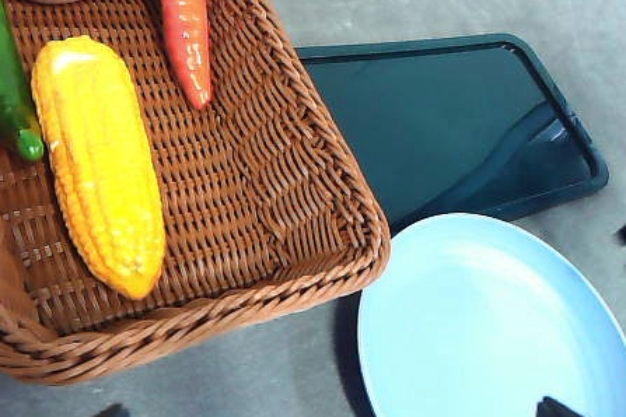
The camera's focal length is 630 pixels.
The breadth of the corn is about 44 mm.
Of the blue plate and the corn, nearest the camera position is the corn.
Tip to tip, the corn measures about 134 mm.
